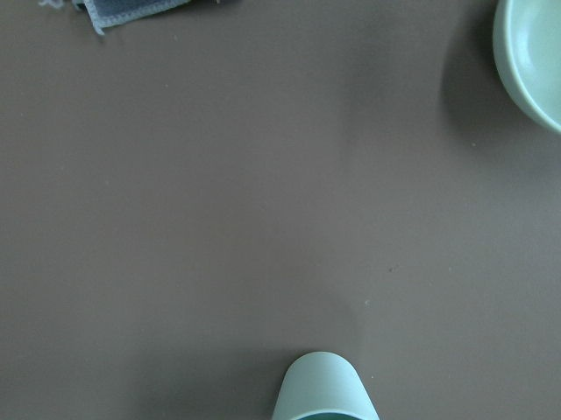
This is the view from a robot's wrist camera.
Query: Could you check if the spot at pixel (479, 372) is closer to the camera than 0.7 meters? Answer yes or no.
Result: yes
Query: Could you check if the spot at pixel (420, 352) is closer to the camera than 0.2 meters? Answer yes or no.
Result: no
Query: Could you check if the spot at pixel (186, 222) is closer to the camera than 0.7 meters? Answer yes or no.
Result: yes
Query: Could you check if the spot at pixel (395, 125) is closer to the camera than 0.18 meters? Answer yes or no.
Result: no
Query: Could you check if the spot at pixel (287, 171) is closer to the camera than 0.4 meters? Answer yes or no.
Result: yes
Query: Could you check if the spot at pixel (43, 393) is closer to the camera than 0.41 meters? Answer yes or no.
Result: yes
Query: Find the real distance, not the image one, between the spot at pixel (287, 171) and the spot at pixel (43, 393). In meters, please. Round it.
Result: 0.27
